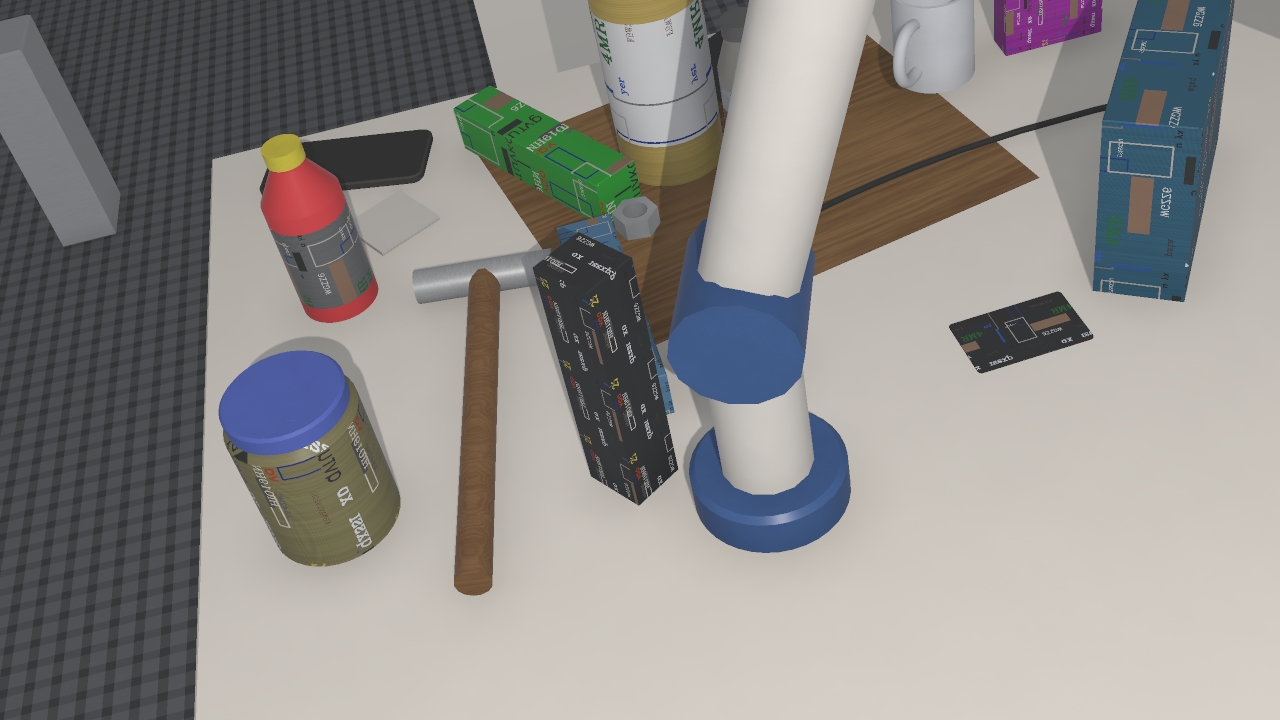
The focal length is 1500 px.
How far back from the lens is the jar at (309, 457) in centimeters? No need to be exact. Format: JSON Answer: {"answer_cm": 93}
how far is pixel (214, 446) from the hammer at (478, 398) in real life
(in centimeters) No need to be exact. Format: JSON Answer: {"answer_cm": 21}
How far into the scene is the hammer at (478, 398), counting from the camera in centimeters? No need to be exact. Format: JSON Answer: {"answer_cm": 106}
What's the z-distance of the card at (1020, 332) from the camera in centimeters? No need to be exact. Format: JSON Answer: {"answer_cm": 106}
